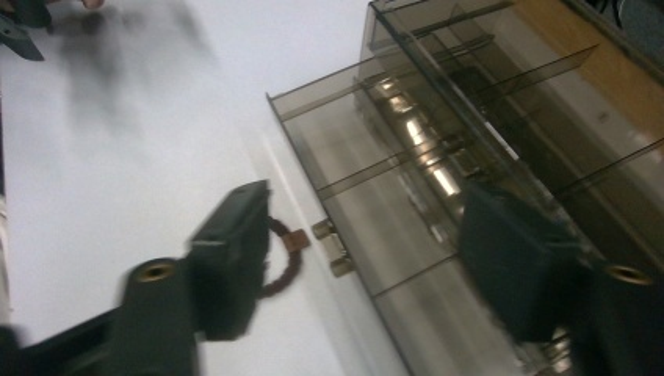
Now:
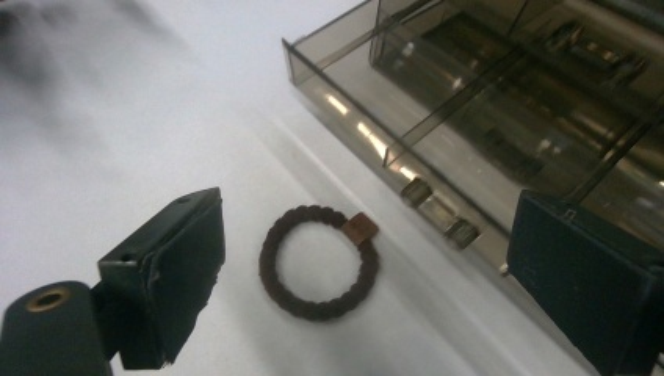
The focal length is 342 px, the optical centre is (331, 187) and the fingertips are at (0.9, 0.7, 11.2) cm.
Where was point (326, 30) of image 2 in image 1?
[301, 90]
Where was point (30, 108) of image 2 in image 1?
[99, 95]
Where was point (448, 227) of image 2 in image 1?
[335, 259]
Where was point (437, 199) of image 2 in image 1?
[334, 238]
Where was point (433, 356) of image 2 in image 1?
[313, 342]
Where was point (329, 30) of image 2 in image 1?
[304, 90]
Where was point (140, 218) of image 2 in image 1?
[151, 195]
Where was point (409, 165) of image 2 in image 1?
[328, 207]
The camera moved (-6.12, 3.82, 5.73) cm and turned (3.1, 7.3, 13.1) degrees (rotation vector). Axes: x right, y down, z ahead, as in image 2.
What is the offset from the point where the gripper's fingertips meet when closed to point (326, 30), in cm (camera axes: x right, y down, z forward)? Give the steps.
In image 1: (301, 90)
Lens distortion: small
Without the rotation = (301, 90) rotated by (-3.1, -7.3, -13.1) degrees = (238, 122)
Shift in y = 122 - 30 = 92 px
Pixels from centre = 122 - 187 = -65 px
Depth = (focal length × move down - pixels from centre × move ahead) / shift = (342 × 3.82 - (-65) × 5.73) / 92 = (1306.44 - (-372.45)) / 92 = 1678.89 / 92 = 18.2 cm
Right of the camera = (x - centre x) × depth / focal length = (326 - 331) × 18.2 / 342 = -0.3 cm
Down from the camera = (y - centre y) × depth / focal length = (30 - 187) × 18.2 / 342 = -8.4 cm
From the fingertips = (right, down, depth) - fingertips = (-0.3, -8.4, 18.2) - (0.9, 0.7, 11.2) = (-1.2, -9.1, 7.0) cm
If I closed now, would that point be between the fingertips? no
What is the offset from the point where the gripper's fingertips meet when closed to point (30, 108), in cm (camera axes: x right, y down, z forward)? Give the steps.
In image 1: (99, 95)
Lens distortion: small
Without the rotation = (99, 95) rotated by (-3.1, -7.3, -13.1) degrees = (17, 171)
Shift in y = 171 - 108 = 63 px
Pixels from centre = 171 - 187 = -16 px
Depth = (focal length × move down - pixels from centre × move ahead) / shift = (342 × 3.82 - (-16) × 5.73) / 63 = (1306.44 - (-91.68)) / 63 = 1398.12 / 63 = 22.2 cm
Right of the camera ≈ -19.8 cm
Down from the camera ≈ -5.2 cm
From the fingertips = (right, down, depth) - fingertips = (-19.8, -5.2, 22.2) - (0.9, 0.7, 11.2) = (-20.7, -5.9, 11.0) cm
If I closed now, would that point be between the fingertips? no
